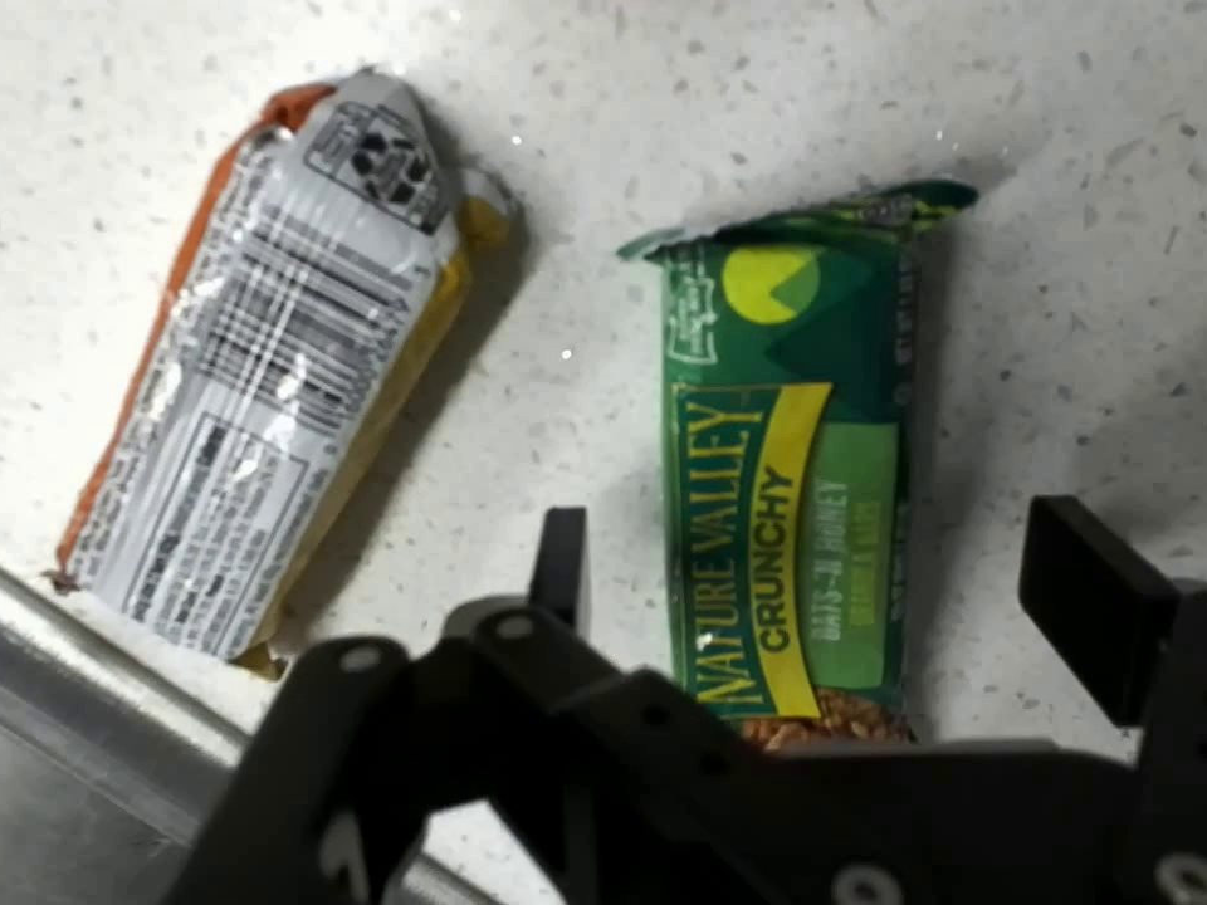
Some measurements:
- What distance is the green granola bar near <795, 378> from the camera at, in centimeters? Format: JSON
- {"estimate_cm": 14.5}
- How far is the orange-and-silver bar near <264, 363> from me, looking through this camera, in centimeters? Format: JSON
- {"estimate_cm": 14.7}
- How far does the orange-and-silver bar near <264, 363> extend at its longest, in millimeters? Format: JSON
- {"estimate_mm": 106}
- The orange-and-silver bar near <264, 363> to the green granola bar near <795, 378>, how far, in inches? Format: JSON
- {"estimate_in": 3.3}
